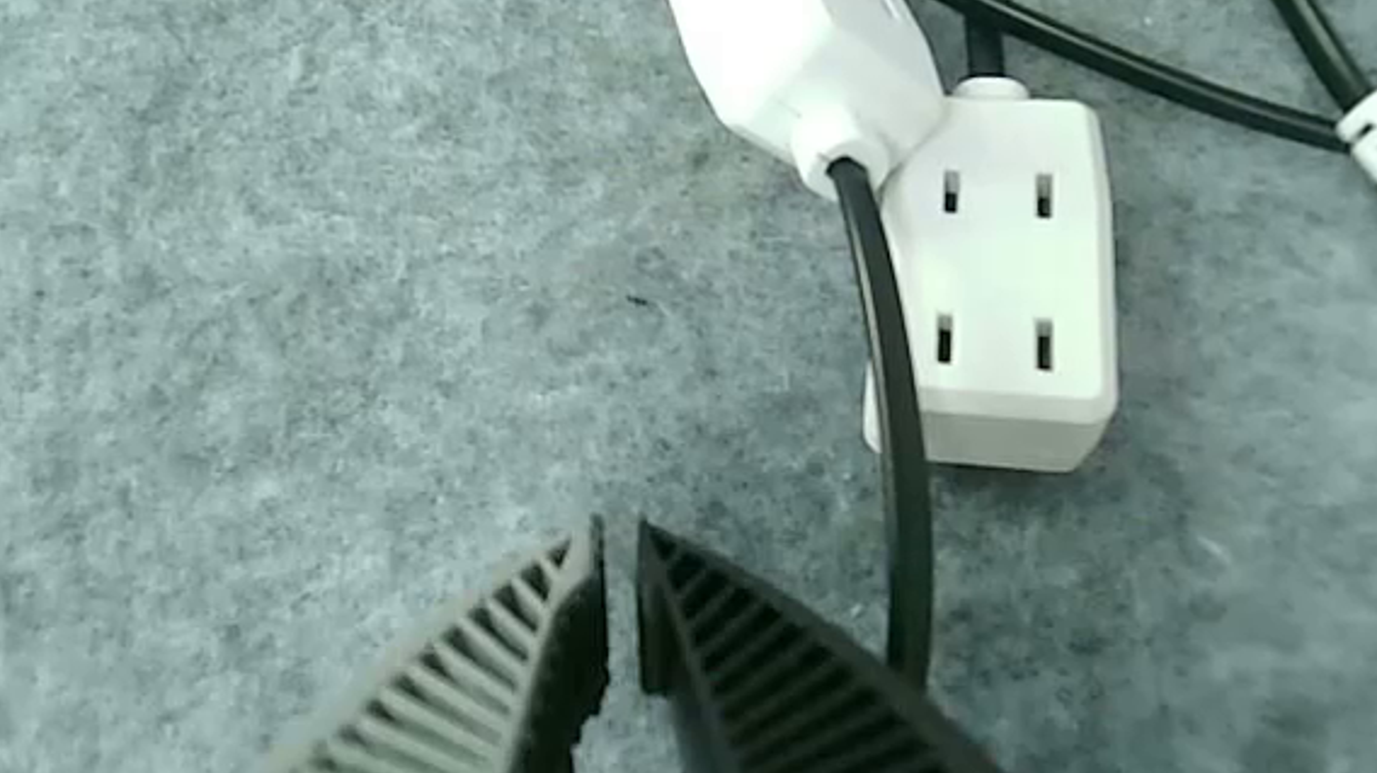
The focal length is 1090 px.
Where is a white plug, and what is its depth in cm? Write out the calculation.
Position in the image: (997, 216)
Opposite edges: (992, 78), (1007, 465)
Apparent span = sqrt((1007 - 992)^2 + (465 - 78)^2) = 387 px
Real span ≈ 5.4 cm
Depth = focal length * real span / apparent span = 1090 * 5.4 / 387 = 15.2 cm
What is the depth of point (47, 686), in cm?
15.7
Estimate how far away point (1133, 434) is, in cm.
15.2
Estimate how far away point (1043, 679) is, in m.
0.14
